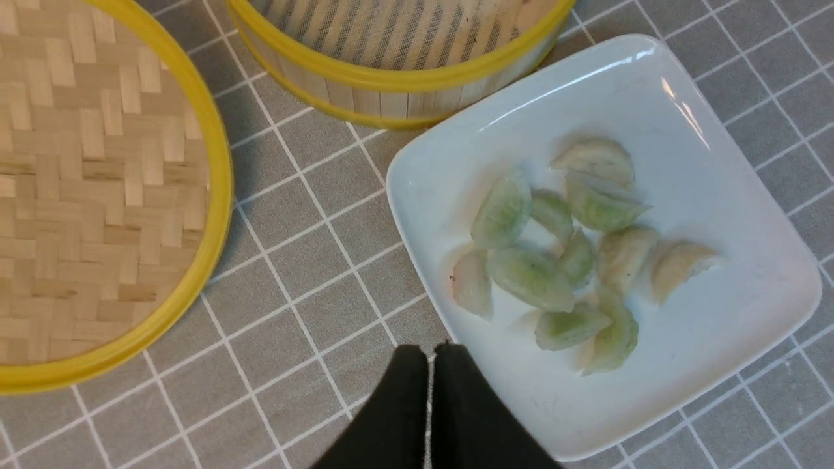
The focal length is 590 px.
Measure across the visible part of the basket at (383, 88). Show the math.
Real size ≈ 19.1 cm
Edge pixels: (261, 64), (538, 64)
Size in pixels = 538 - 261 = 277 px
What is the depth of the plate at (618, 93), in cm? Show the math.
Real size ≈ 24.1 cm
Edge pixels: (502, 90), (695, 397)
Size in pixels = sqrt((695 - 502)^2 + (397 - 90)^2) = 363 px
Distance = focal length * real size / size in pixels = 590 * 24.1 / 363 = 39.2 cm
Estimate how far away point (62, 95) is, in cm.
37.4
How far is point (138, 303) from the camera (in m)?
0.381
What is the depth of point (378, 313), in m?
0.395
